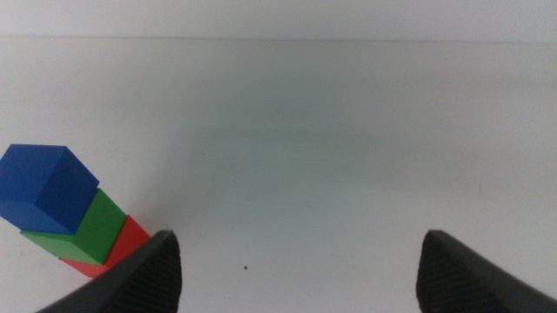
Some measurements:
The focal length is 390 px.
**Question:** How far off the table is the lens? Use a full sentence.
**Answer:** The camera is 38.4 cm above the table.

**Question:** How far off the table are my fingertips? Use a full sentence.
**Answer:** The fingertips are 26.9 cm off the table.

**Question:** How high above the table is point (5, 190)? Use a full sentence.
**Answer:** Relative to the table, the height of point (5, 190) is 16.7 cm.

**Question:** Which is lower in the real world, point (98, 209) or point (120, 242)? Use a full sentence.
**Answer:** Of point (98, 209) and point (120, 242), point (120, 242) is lower.

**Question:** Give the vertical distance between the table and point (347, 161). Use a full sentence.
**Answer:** Measured up from the table, point (347, 161) is at 0.0 cm.

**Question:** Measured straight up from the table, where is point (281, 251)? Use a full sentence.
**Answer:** Point (281, 251) is 0.0 cm above the table.

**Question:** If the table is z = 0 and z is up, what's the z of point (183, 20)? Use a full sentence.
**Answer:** Relative to the table, the height of point (183, 20) is 2.4 cm.

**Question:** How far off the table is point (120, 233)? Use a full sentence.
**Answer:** Relative to the table, the height of point (120, 233) is 6.9 cm.

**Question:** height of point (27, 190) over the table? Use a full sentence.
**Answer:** Measured up from the table, point (27, 190) is at 16.7 cm.

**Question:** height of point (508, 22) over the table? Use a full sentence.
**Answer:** Measured up from the table, point (508, 22) is at 3.5 cm.

